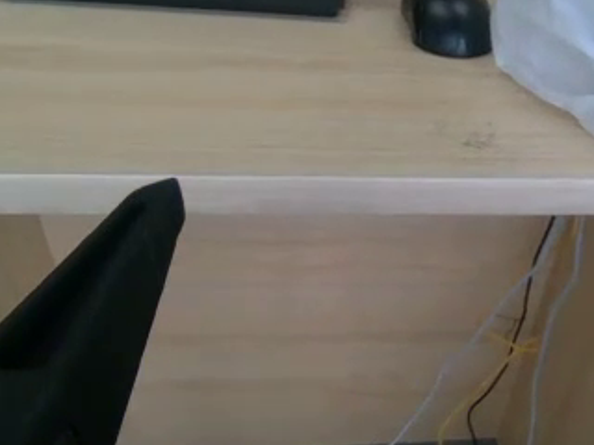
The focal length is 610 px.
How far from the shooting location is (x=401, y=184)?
0.824ft

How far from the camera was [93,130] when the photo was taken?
0.920 feet

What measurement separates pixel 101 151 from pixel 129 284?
0.567 ft

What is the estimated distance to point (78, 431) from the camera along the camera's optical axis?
0.288 feet

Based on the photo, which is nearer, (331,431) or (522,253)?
(522,253)

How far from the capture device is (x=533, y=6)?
30.4cm

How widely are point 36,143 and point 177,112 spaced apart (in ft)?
0.204

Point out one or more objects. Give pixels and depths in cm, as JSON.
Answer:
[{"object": "black computer mouse", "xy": [448, 15], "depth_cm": 36.3}]

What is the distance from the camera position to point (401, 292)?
930mm

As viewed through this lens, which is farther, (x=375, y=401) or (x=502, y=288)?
(x=375, y=401)

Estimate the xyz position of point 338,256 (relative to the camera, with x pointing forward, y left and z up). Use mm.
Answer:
(888, -60, -51)

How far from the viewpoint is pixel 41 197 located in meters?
0.258

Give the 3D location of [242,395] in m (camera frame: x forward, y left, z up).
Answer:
(1.091, 0.096, -0.307)

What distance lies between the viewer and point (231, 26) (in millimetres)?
393

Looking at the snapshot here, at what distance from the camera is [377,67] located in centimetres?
34.7

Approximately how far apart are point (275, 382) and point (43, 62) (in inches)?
32.28

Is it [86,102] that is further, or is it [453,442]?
[453,442]

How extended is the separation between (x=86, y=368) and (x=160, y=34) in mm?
323
